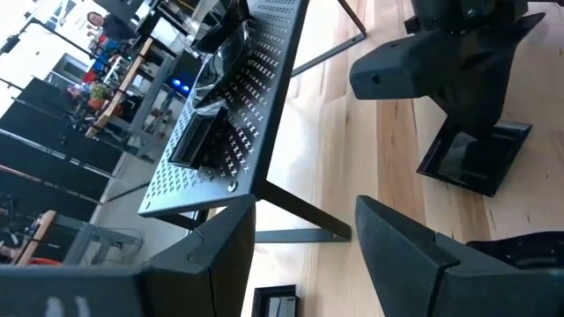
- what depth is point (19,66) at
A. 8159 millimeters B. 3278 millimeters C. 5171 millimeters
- B.
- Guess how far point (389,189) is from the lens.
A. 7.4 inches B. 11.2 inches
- B.
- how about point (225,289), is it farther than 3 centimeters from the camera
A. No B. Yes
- B.
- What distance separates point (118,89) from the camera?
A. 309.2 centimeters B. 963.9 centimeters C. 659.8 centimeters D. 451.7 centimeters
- A.
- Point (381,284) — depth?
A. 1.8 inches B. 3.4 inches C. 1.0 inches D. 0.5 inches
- B.
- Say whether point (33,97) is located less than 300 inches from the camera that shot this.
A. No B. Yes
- B.
